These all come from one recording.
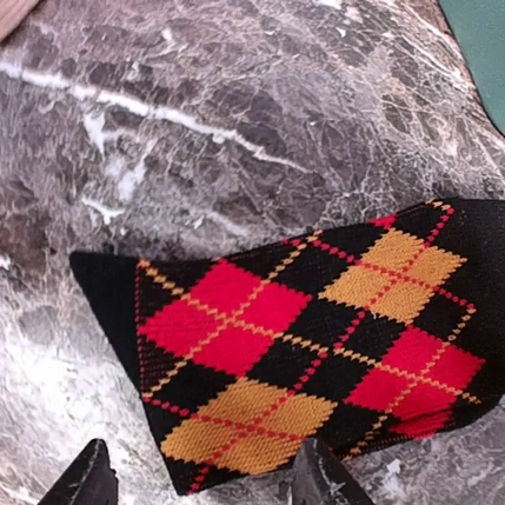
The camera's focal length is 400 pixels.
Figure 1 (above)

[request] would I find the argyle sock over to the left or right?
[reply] right
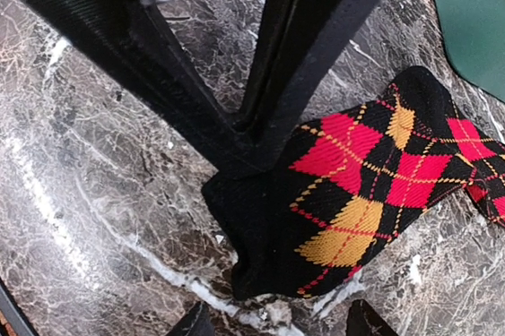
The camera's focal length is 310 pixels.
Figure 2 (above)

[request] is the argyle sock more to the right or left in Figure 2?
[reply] right
